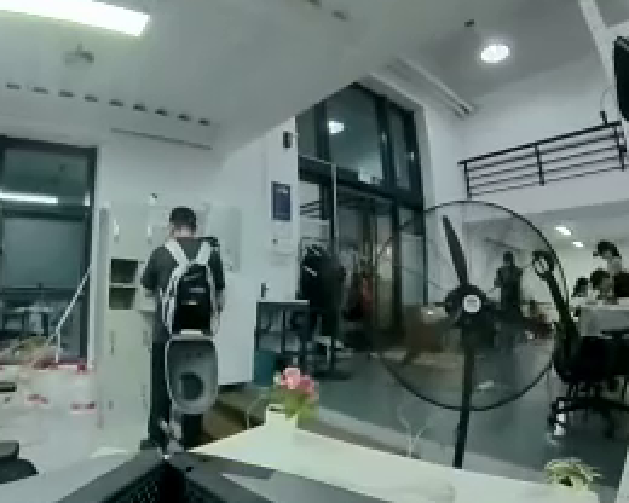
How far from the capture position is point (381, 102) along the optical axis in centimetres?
684.2

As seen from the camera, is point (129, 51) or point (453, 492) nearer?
point (453, 492)

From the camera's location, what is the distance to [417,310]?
5.125ft

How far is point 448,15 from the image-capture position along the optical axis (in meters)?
2.053

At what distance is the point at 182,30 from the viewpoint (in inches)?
86.88

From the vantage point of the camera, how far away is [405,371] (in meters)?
1.465

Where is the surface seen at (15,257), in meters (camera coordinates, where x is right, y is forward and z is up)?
(-2.563, 2.471, -0.021)

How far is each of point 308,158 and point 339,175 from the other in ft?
2.187

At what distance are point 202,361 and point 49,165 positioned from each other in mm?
2453

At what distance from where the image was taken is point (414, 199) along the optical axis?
7.068 m

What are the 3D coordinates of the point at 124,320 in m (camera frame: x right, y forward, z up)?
(-1.435, 2.527, -0.541)

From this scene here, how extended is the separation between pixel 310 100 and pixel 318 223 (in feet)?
7.997

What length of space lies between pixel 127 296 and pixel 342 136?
4.386 meters

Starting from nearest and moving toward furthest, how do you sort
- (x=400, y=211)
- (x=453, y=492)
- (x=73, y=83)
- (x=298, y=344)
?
(x=453, y=492), (x=73, y=83), (x=298, y=344), (x=400, y=211)

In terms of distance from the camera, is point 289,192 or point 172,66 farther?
point 289,192

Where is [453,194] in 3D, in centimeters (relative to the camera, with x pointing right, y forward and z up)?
(266.6, 733.8, 106.6)

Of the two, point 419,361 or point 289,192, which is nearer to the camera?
point 419,361

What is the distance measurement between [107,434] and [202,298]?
127.6 cm

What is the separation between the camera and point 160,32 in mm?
2187

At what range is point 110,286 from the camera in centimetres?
247.7

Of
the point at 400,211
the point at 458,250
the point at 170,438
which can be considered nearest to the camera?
the point at 458,250

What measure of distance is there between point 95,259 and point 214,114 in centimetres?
185.7

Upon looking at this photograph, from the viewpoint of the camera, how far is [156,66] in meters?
2.542
